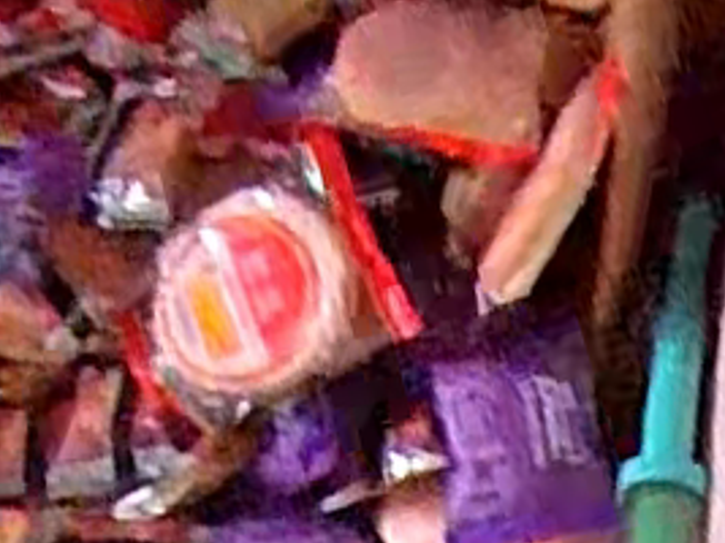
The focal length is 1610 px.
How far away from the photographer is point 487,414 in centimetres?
60.0

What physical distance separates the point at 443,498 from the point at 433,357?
0.054 metres

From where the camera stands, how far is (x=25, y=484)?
633 millimetres

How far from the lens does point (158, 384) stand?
640 millimetres

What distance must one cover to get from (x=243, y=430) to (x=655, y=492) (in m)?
0.159

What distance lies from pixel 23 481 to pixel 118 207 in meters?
0.122

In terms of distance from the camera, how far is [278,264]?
0.638m

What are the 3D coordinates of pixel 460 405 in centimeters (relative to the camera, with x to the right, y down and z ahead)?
(3.6, 5.0, 60.4)

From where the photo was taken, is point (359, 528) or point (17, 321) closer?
point (359, 528)

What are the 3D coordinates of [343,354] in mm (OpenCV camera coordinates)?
(-7, 32, 618)

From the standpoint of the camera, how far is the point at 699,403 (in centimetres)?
57.3

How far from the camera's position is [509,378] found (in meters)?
0.600

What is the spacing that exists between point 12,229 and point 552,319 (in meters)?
0.233

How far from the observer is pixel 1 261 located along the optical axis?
66.6cm

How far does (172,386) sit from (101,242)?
0.081 meters

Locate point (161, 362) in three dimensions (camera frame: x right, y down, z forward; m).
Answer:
(-0.081, 0.037, 0.644)

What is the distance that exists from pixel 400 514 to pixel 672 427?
0.105 m

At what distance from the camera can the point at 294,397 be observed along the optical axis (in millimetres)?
620

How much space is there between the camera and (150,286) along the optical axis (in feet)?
2.162

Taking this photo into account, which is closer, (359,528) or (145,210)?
(359,528)

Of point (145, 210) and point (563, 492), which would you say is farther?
point (145, 210)
